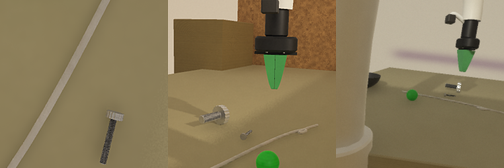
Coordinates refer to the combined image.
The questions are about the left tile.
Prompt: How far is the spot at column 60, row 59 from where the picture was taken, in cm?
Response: Roughly 25 cm

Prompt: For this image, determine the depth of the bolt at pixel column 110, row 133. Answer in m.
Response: Roughly 0.25 m

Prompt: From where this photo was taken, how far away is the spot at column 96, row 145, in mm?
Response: Roughly 262 mm

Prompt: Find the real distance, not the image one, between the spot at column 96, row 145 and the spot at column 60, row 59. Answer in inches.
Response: Roughly 3 in

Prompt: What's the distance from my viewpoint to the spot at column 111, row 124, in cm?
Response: Roughly 25 cm

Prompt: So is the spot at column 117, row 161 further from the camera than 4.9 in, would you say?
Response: Yep

